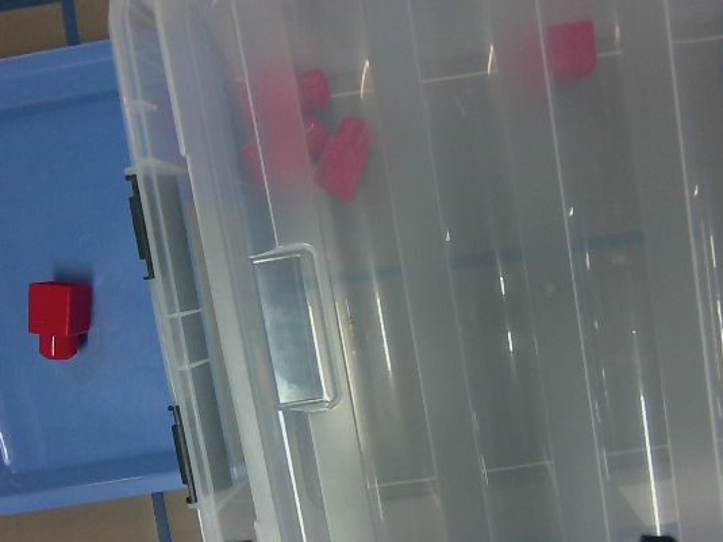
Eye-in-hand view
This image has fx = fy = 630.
### length the red block at (60, 318) please
(in cm) A rough figure will do. Say it as you would aloud.
six centimetres

### How far away does the red block at (60, 318) sit from the point where this was shot, in cm? A rough figure will do. Say it as you would aloud.
forty-six centimetres

